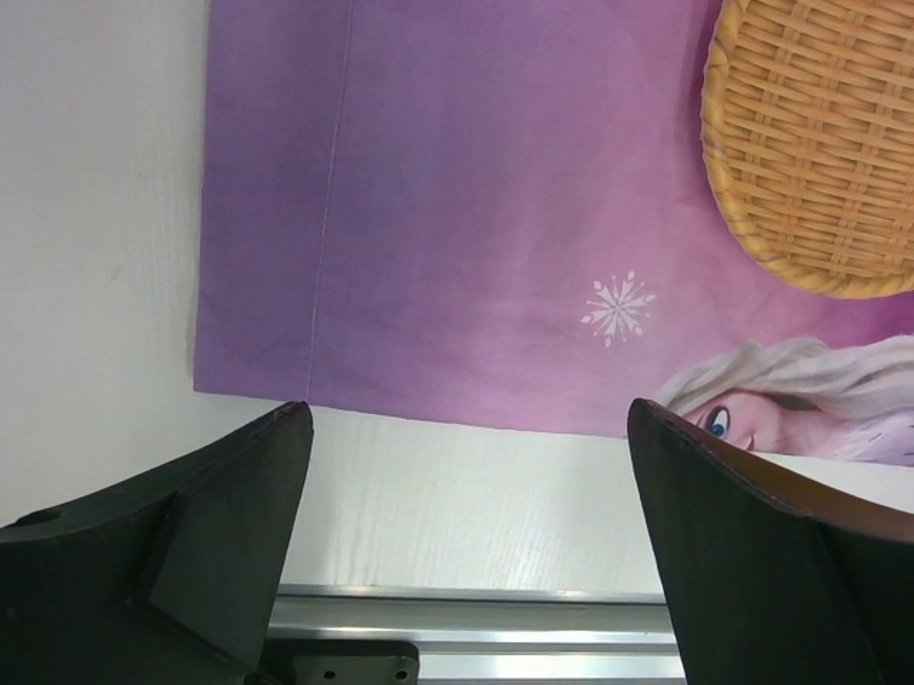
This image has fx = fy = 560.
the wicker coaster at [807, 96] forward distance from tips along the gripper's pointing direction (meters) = 0.14
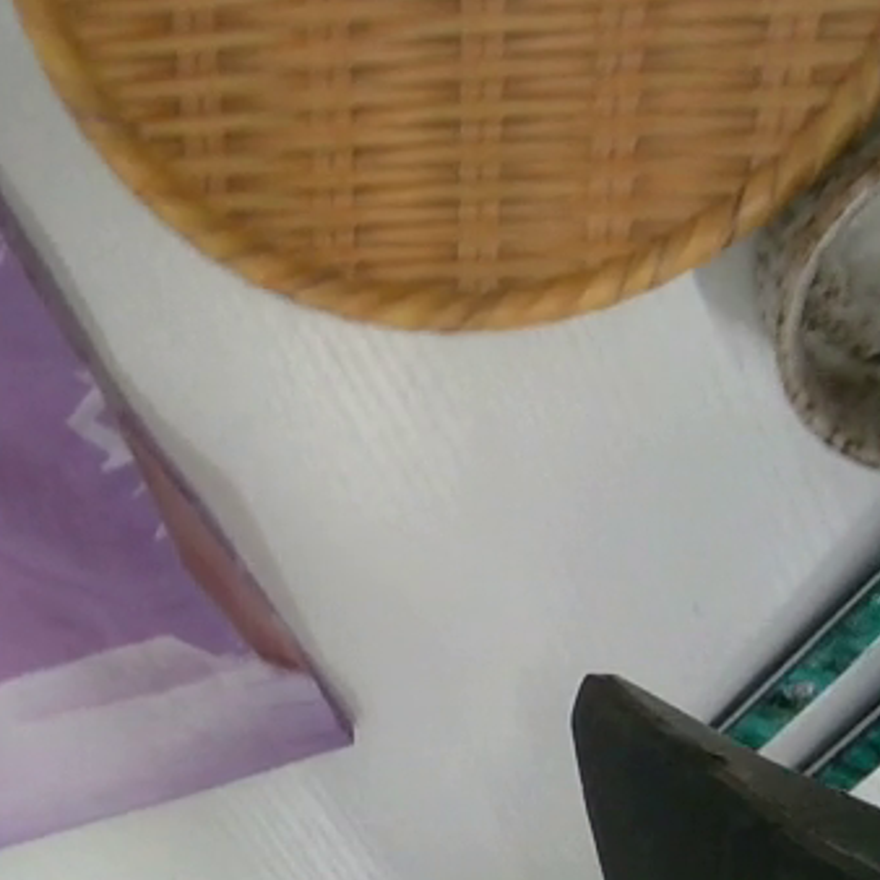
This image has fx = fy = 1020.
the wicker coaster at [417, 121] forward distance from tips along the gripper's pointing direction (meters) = 0.12
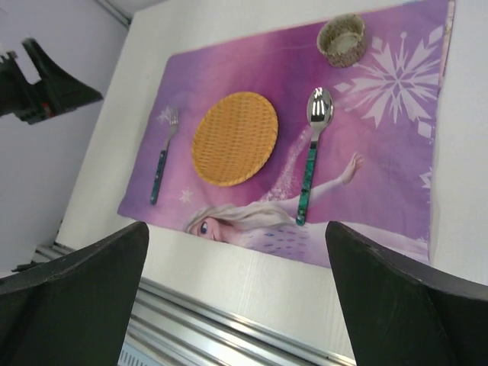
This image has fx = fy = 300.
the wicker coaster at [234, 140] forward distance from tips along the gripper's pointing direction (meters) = 0.33
